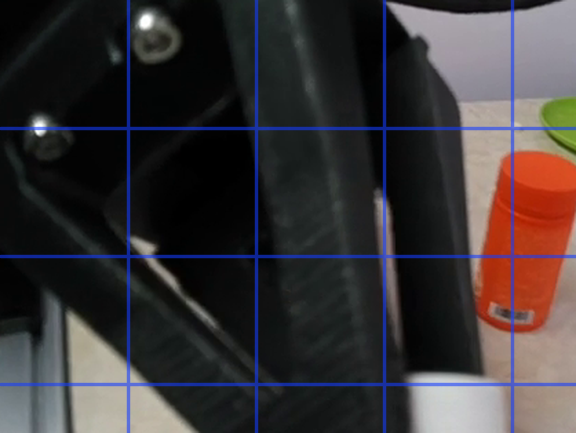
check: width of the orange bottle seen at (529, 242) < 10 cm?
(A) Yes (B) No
A
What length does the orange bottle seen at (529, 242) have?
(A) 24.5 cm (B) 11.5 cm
B
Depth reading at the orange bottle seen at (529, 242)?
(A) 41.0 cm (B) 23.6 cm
A
